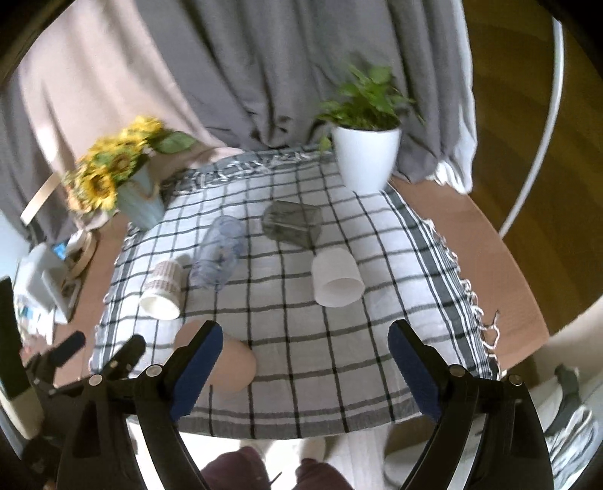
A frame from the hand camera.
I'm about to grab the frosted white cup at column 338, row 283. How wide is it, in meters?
0.064

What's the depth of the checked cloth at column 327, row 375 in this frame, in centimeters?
27.4

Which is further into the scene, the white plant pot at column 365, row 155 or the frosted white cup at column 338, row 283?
white plant pot

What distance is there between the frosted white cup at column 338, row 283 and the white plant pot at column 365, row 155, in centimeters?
26.2

